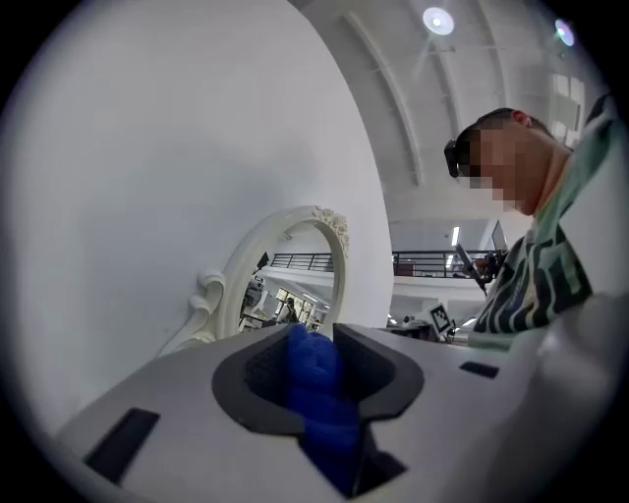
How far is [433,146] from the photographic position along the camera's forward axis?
3587 mm

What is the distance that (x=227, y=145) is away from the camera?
28.0cm

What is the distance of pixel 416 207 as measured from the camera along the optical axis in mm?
5136

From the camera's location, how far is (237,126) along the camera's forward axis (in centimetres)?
28.8

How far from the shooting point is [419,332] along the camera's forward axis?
24.7 centimetres

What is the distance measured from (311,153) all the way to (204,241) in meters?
0.47

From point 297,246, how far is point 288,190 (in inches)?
7.42

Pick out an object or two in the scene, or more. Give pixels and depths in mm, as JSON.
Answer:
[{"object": "blue cloth", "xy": [316, 378], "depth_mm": 75}]

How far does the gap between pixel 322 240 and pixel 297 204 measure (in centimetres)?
21.9

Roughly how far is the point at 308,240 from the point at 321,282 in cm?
21.1

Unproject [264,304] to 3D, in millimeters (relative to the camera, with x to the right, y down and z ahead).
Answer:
(-143, 153, 403)

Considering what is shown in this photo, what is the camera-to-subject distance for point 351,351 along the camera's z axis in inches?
3.38

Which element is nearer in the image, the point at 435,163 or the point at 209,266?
the point at 209,266

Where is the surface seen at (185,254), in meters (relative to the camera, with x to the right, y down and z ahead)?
(-0.250, 0.007, 0.235)

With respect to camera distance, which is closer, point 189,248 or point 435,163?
point 189,248

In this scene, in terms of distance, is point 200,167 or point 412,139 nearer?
point 200,167

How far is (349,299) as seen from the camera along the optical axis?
704 millimetres

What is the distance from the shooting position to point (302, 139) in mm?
463
